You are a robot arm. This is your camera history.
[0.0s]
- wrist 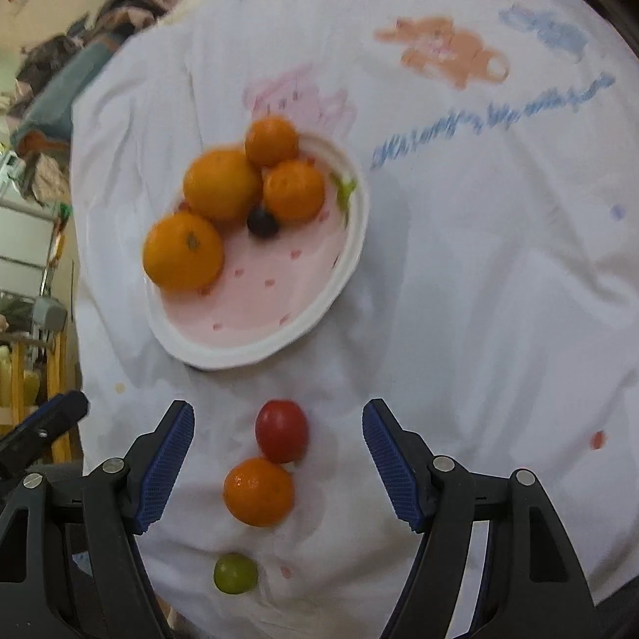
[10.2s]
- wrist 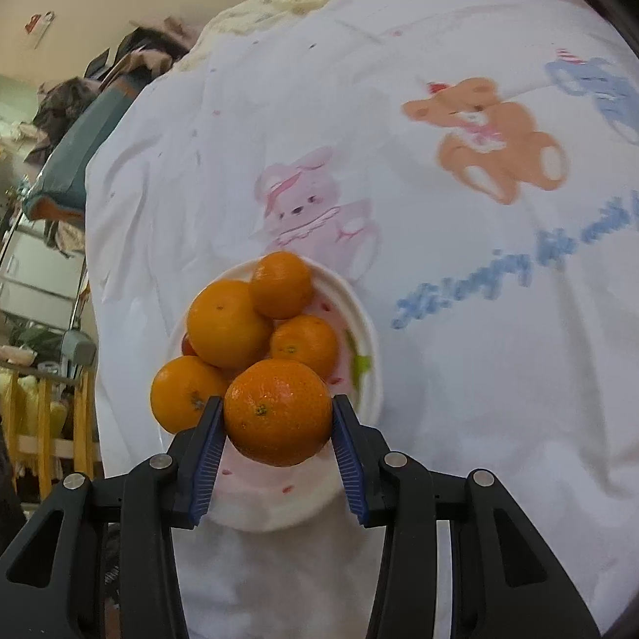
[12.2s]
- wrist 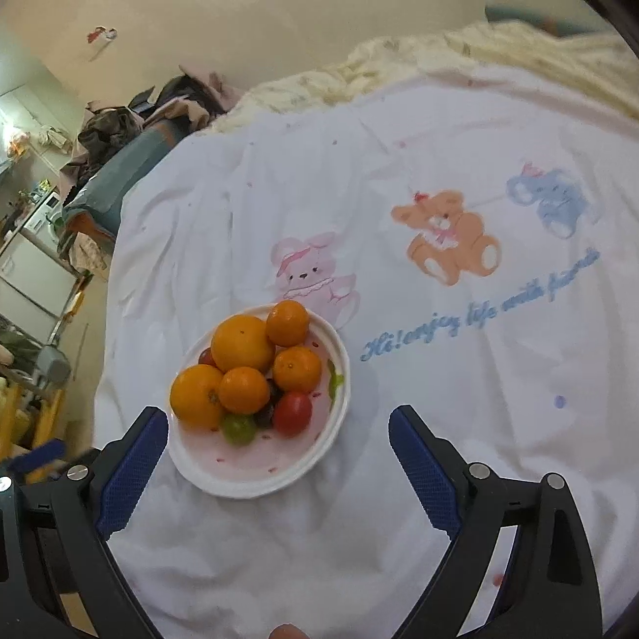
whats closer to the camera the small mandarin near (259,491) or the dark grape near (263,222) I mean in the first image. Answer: The small mandarin
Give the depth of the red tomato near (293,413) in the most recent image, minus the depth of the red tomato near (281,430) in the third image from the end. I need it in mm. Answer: 75 mm
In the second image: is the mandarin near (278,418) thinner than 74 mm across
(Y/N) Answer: Y
